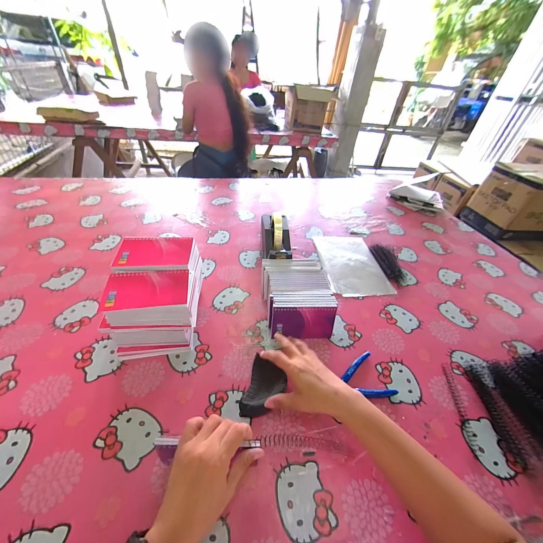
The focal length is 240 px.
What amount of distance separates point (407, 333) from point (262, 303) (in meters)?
0.334

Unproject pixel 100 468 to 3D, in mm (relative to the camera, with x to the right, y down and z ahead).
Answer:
(-238, 274, 331)

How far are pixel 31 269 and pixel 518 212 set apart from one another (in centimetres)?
221.9

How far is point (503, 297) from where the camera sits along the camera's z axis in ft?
2.125

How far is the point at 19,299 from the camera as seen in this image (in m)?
0.523

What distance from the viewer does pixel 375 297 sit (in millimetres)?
614

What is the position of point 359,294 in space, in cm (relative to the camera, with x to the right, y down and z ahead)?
(22.4, 5.8, 61.0)

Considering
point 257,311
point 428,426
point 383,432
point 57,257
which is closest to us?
point 383,432

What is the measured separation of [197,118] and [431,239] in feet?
4.700

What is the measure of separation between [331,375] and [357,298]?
11.48 inches

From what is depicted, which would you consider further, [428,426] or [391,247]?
[391,247]

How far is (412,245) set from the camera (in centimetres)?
81.5

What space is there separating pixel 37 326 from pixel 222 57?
1.467 m

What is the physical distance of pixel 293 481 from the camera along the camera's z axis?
0.337 m

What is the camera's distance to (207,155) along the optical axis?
1.591 meters

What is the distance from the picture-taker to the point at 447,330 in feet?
1.799

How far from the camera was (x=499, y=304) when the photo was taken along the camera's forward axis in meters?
0.635

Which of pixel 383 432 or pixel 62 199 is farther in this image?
pixel 62 199

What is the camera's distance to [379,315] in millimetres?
570

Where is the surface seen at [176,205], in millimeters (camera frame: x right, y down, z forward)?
(-354, -247, 888)

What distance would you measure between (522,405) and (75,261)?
1016mm

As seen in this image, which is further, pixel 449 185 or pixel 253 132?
pixel 449 185

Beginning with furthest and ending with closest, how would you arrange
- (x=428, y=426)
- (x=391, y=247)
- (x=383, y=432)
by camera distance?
(x=391, y=247) → (x=428, y=426) → (x=383, y=432)
